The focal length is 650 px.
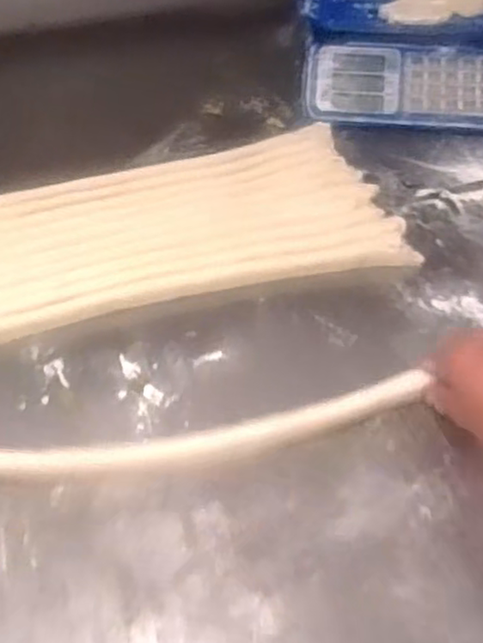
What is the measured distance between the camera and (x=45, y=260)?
0.702m

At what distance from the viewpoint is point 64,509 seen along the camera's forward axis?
54.3 centimetres

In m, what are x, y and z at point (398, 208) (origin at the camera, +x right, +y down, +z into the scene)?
(0.185, -0.135, 0.775)

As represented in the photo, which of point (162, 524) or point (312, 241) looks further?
point (312, 241)

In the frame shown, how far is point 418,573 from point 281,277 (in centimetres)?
31.3

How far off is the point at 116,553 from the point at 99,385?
15.9cm

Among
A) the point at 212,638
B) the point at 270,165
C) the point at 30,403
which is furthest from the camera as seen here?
the point at 270,165

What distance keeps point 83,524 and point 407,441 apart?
0.281 metres

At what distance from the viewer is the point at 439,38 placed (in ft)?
2.811

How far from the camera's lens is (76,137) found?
96.8 cm

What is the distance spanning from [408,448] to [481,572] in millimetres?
108

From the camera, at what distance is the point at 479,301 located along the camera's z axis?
2.259 feet

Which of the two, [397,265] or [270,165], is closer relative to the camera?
[397,265]

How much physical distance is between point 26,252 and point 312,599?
17.72 inches

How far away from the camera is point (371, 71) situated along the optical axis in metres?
0.863

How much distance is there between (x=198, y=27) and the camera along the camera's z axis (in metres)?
1.054

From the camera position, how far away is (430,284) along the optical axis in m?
0.704

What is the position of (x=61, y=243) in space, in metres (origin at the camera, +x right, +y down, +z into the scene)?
(-0.202, -0.088, 0.718)

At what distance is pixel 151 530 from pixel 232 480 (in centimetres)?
7.6

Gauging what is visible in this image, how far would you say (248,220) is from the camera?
2.410 feet

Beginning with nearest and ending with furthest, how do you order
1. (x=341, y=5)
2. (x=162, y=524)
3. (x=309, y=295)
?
(x=162, y=524) → (x=309, y=295) → (x=341, y=5)

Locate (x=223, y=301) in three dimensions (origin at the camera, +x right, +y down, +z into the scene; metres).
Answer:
(-0.019, -0.021, 0.684)
